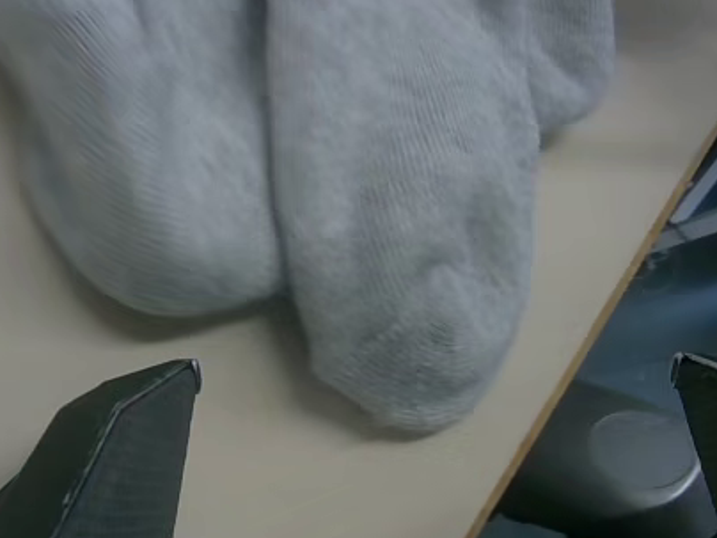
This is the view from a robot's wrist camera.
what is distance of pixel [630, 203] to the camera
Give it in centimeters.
About 19.0 cm.
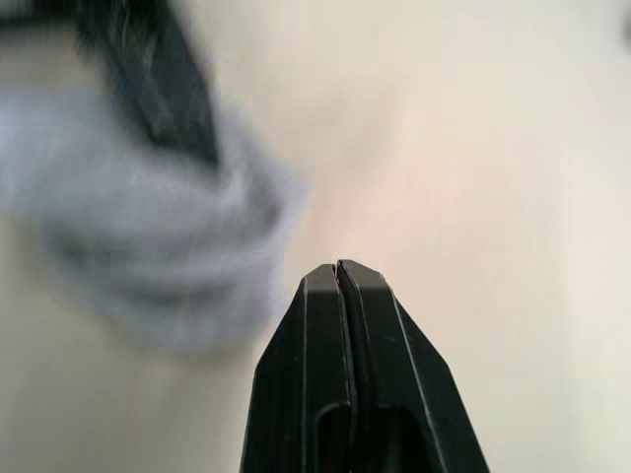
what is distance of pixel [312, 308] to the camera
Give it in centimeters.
About 7.1 cm.
